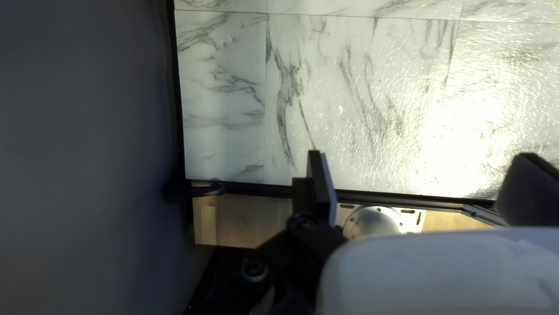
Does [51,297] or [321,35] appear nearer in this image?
[51,297]

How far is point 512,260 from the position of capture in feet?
0.228

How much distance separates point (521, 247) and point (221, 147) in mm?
563

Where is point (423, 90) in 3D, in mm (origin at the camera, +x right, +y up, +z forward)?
(243, 128, 539)

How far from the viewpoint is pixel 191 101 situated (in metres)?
0.579

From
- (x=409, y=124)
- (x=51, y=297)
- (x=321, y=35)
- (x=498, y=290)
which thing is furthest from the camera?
(x=409, y=124)

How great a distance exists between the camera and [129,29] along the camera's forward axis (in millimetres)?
454

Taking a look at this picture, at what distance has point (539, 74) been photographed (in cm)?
51.3

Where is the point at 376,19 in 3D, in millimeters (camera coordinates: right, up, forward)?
(154, 234, 506)

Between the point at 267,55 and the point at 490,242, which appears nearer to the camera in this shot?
the point at 490,242

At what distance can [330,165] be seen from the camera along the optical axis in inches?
23.70

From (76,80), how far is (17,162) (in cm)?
11.6

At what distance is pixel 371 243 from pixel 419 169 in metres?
0.567

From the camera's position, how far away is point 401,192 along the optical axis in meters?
0.609

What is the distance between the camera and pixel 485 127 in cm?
55.3

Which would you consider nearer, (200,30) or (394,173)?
(200,30)

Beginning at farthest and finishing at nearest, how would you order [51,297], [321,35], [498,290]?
[321,35] > [51,297] > [498,290]

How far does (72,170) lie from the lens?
373 millimetres

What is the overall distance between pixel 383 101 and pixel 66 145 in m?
0.474

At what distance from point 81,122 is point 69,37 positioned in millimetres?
96

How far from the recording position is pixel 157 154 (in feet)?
1.883

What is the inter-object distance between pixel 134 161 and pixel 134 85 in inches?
4.59

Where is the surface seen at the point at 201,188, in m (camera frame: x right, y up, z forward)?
(-0.156, -0.045, 0.619)
